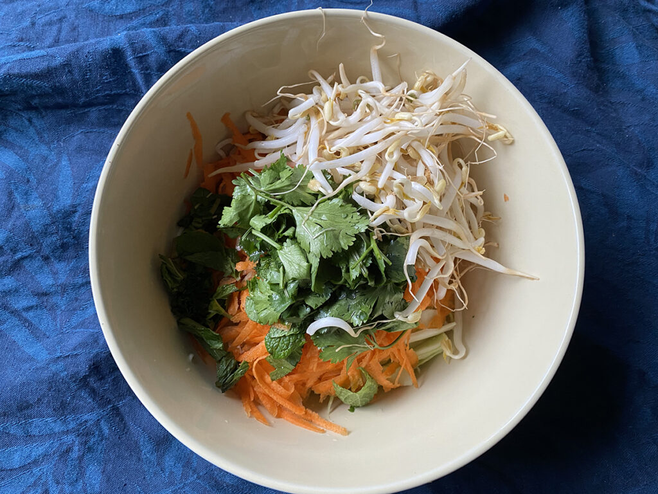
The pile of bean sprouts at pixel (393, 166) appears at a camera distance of 0.357m.
